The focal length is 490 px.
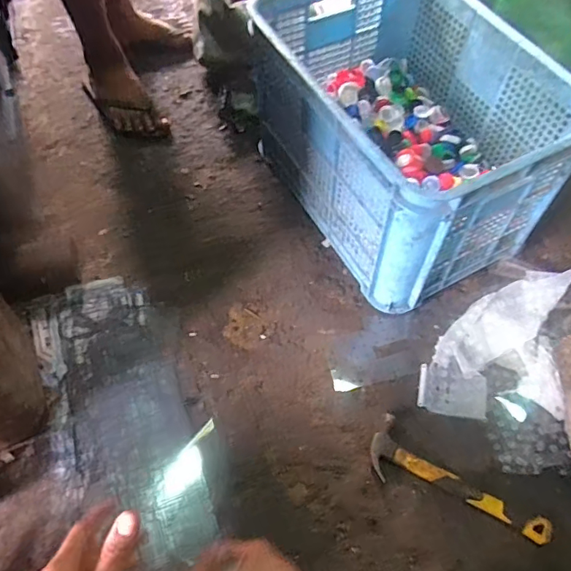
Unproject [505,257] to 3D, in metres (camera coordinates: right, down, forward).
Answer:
(0.400, -0.051, 0.875)

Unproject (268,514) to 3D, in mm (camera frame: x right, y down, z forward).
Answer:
(-24, 342, 720)

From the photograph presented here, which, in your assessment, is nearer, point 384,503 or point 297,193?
point 384,503

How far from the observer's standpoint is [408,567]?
0.670m

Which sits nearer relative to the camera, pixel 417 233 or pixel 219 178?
pixel 417 233

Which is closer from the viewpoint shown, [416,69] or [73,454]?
[73,454]

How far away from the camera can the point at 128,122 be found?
1044 millimetres

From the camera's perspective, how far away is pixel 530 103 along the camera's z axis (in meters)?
0.779

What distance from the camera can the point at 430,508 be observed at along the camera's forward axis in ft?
2.312

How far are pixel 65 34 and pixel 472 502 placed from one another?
4.217 ft

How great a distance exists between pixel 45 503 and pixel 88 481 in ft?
0.200

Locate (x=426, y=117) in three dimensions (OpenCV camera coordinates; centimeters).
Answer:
(27.5, -32.6, 95.9)

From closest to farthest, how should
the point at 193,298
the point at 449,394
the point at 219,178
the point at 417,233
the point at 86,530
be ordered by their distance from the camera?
the point at 86,530, the point at 417,233, the point at 449,394, the point at 193,298, the point at 219,178

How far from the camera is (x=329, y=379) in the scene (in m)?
0.813

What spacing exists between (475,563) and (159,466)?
479 mm

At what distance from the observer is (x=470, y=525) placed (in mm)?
695

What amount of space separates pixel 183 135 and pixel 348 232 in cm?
43.9

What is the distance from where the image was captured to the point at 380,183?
0.659 m

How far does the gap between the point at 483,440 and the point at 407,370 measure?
0.523 feet

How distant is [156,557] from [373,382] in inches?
16.16

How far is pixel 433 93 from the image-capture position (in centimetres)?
95.5

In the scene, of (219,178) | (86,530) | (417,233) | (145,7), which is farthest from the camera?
(145,7)

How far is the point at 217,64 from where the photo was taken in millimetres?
1021
